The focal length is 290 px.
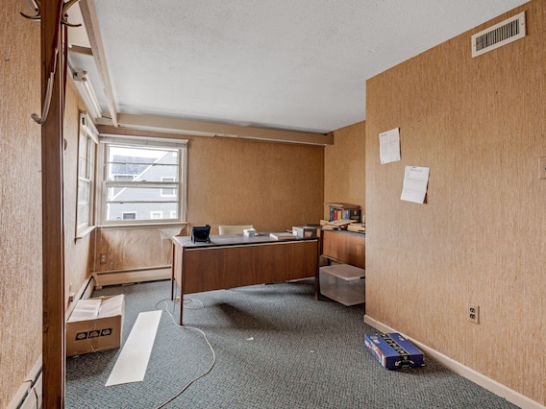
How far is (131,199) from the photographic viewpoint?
4.40m

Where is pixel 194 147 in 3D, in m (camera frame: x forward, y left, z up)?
(4.63, 1.26, 0.92)

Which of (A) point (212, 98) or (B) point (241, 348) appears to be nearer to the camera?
(B) point (241, 348)

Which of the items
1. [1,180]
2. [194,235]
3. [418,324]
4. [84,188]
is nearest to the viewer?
[1,180]

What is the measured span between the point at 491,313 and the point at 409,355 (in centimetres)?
62

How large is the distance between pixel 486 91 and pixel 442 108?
11.9 inches

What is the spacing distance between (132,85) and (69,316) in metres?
2.31

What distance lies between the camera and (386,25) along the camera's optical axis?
196cm

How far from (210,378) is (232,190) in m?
3.23

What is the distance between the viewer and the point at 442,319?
214cm

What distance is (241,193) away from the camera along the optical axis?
4924mm

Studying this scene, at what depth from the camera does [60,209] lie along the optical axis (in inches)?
38.1

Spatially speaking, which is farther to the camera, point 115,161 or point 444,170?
point 115,161

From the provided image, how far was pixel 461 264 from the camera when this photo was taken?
6.63ft

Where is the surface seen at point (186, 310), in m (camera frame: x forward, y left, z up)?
(3.14, 0.95, -1.16)

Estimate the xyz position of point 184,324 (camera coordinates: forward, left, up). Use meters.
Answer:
(2.82, 0.87, -1.17)

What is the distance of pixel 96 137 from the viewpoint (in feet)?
13.1

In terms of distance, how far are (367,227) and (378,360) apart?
1167mm

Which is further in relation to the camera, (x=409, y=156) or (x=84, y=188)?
(x=84, y=188)

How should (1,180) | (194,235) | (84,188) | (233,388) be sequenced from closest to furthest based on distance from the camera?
1. (1,180)
2. (233,388)
3. (194,235)
4. (84,188)

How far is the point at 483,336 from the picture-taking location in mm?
1892

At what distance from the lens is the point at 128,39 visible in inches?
85.9

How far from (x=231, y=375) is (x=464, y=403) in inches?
58.3
